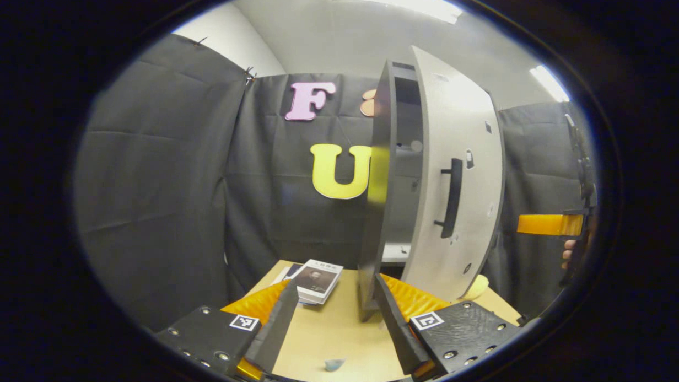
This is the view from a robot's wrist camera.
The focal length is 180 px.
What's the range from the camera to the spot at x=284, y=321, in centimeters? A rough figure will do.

10 cm

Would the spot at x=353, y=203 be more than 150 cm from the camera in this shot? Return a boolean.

false

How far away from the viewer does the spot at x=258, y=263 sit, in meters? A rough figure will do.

1.03 m

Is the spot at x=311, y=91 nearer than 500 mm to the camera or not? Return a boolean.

false

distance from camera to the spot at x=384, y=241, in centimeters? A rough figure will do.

46 cm

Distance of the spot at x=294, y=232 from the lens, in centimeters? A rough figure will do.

105 cm

